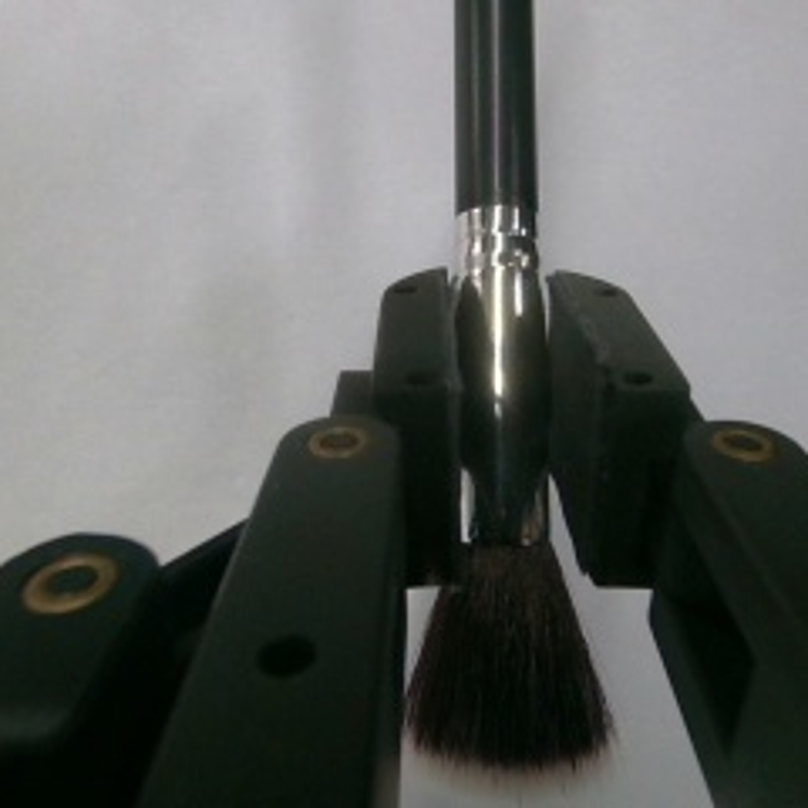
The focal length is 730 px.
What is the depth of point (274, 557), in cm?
6.3
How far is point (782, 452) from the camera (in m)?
0.078
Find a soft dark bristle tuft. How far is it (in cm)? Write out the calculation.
Position in the image: (510, 715)
Edges: (422, 656), (587, 656)
Span in pixels = 587 − 422 = 165 px
True span ≈ 2.1 cm
Distance from the camera = focal length × true span / span in pixels = 730 × 2.1 / 165 = 9.3 cm
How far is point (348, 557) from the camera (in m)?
0.063
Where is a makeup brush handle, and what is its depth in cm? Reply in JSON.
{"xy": [496, 122], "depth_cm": 10.1}
